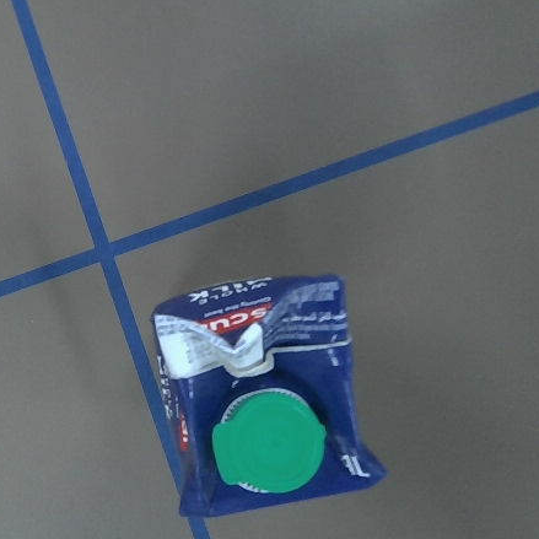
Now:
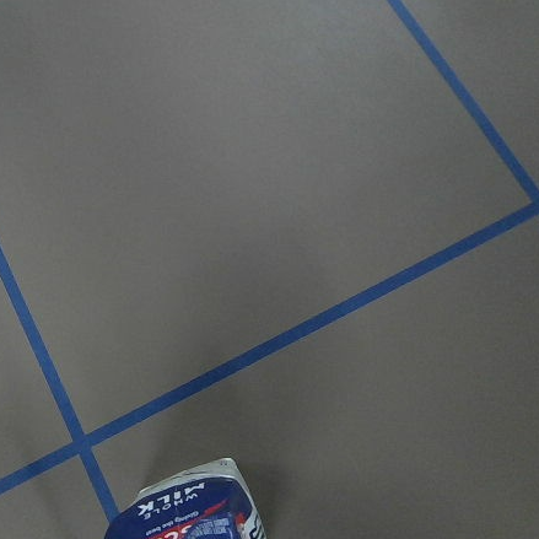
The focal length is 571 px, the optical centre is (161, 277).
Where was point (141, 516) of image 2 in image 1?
[195, 302]
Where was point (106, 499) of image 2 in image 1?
[125, 312]
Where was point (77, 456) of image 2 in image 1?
[98, 263]
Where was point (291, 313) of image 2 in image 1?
[362, 137]
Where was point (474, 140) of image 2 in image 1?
out of view
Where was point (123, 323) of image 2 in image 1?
[166, 123]
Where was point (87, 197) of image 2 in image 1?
out of view
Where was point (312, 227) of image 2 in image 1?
[404, 40]
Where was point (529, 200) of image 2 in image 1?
out of view
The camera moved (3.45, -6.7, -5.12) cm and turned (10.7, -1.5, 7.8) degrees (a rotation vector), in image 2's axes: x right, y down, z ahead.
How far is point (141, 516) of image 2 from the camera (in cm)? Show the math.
Same point in image 1: (195, 302)
Lens distortion: small
Corrected for the turn = (195, 302) rotated by (-10.7, 1.5, -7.8) degrees = (222, 405)
Shift in y = 405 - 516 = -111 px
Pixels from centre = 405 - 277 = 128 px
Depth = (focal length * move down - pixels from centre * move ahead) / shift = (571 * (-6.7) - 128 * (-5.12)) / (-111) = (-3825.7 - (-655.36)) / (-111) = -3170.34 / (-111) = 28.6 cm
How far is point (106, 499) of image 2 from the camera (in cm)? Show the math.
Same point in image 1: (125, 312)
Lens distortion: small
Corrected for the turn = (125, 312) rotated by (-10.7, 1.5, -7.8) degrees = (152, 425)
Shift in y = 425 - 499 = -74 px
Pixels from centre = 425 - 277 = 148 px
Depth = (focal length * move down - pixels from centre * move ahead) / shift = (571 * (-6.7) - 148 * (-5.12)) / (-74) = (-3825.7 - (-757.76)) / (-74) = -3067.94 / (-74) = 41.5 cm
